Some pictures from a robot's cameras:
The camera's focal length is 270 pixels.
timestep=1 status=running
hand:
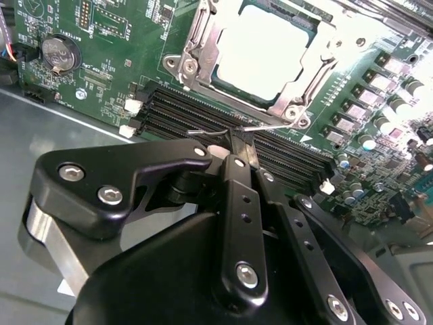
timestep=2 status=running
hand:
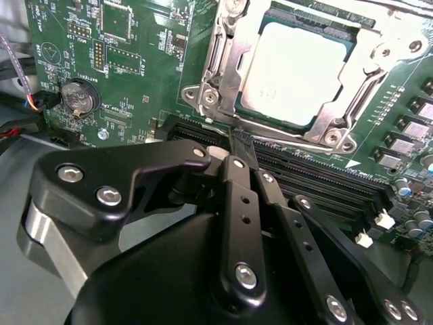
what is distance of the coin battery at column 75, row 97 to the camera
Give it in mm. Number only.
161

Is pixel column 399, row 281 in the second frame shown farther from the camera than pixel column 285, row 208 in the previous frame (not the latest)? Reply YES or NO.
YES.

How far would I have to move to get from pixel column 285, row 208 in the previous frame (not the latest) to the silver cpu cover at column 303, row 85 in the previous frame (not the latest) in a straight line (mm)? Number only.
87

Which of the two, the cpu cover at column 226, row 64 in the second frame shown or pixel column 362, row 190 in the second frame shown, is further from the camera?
pixel column 362, row 190 in the second frame shown

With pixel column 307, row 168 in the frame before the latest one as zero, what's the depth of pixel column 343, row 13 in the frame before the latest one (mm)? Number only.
-59

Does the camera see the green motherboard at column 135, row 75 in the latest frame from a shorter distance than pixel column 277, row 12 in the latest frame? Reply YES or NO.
NO.

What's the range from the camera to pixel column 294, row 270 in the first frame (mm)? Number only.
78

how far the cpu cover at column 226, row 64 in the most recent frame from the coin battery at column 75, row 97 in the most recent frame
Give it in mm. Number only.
95

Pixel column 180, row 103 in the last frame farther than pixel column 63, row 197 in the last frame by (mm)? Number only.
89

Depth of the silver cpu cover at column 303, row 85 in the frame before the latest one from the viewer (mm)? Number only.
159

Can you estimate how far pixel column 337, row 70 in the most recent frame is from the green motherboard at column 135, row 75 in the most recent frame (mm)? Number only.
106

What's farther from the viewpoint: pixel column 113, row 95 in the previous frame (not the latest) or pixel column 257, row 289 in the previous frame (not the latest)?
pixel column 113, row 95 in the previous frame (not the latest)

